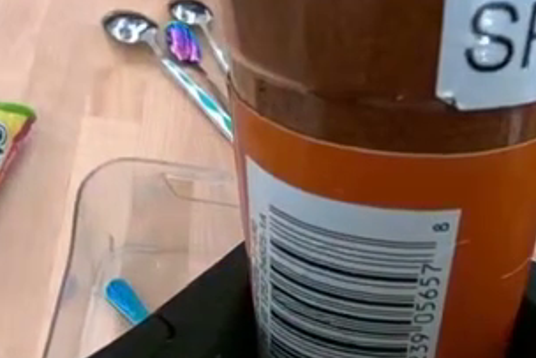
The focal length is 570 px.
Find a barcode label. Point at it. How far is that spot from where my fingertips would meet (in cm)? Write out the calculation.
Where the fingertips would meet: at (359, 257), depth ≈ 11.0 cm
Barcode label: at (349, 265), depth ≈ 6.5 cm
Forward = object depth - fingertip depth = 6.5 - 11.0 = -4.5 cm
Right of the fingertips ≈ -0.5 cm
Down from the fingertips ≈ -0.7 cm
Distance = sqrt(forward^2 + right^2 + down^2) = sqrt((-4.5)^2 + (-0.5)^2 + (-0.7)^2) = 4.6 cm
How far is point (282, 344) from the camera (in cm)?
7.6
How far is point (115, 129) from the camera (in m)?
0.473
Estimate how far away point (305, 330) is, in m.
0.072
